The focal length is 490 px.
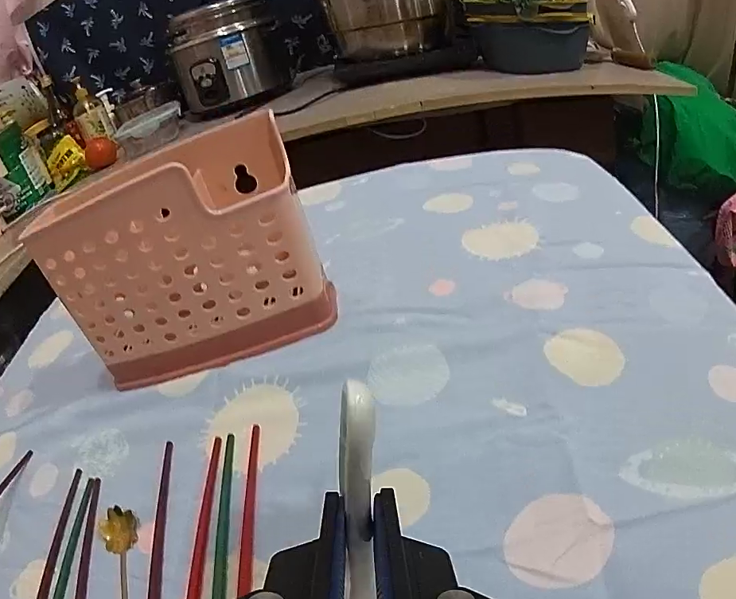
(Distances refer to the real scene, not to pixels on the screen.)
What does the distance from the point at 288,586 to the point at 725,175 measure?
41.99 inches

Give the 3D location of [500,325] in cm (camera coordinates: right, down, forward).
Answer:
(8.2, 1.5, 29.8)

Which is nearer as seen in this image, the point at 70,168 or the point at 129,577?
the point at 129,577

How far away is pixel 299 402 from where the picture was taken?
0.285 metres

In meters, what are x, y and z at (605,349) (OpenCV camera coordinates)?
(0.137, 0.024, 0.262)

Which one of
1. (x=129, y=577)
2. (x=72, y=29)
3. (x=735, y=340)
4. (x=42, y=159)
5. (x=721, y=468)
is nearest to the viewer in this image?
(x=721, y=468)

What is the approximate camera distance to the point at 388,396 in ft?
0.890

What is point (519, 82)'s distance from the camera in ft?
2.442

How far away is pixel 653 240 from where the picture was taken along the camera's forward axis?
34.4 centimetres

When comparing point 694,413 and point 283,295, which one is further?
point 283,295

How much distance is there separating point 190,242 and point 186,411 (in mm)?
110

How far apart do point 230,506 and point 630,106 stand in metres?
0.997

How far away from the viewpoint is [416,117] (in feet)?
2.680

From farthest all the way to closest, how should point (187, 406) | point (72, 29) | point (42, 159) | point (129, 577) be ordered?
point (72, 29)
point (42, 159)
point (187, 406)
point (129, 577)

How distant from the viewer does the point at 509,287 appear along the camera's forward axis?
32.8 centimetres

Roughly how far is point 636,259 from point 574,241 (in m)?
0.052

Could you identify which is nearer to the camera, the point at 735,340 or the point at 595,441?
the point at 595,441

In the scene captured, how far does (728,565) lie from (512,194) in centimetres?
36.7

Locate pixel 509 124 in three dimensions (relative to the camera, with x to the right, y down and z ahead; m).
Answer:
(0.258, -0.331, 0.852)

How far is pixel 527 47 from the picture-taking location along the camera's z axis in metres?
0.748

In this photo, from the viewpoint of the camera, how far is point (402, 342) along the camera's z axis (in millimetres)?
304

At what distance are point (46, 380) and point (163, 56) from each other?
112.8 cm

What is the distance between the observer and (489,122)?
0.845 meters
